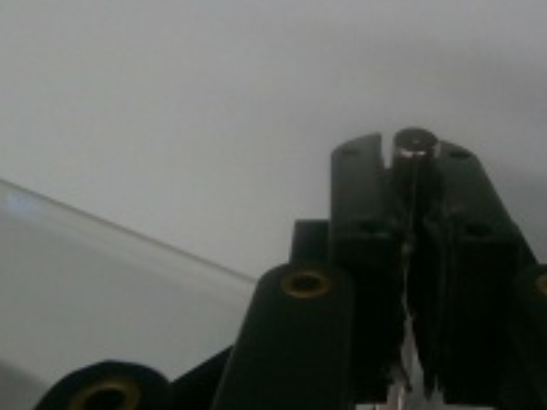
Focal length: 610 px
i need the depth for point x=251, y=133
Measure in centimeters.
approx. 17.0 cm

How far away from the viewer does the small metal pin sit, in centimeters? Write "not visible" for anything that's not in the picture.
approx. 10.0 cm

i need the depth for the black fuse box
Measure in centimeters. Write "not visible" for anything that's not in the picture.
not visible

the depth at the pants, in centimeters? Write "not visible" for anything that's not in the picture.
not visible

